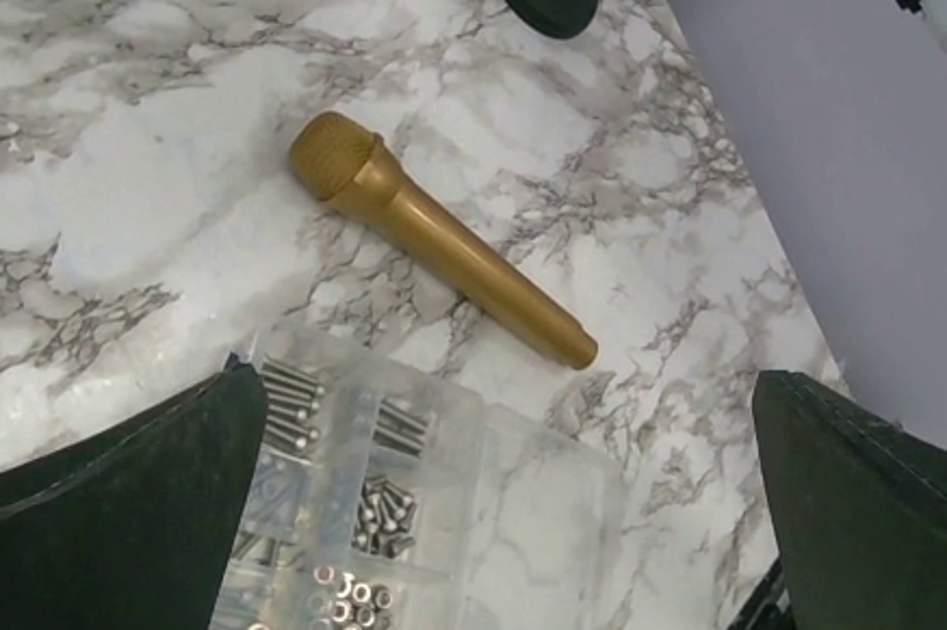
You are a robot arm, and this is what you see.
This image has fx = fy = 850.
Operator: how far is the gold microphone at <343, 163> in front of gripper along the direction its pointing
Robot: Around 25.7 cm forward.
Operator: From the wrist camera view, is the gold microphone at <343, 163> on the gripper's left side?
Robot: Yes.
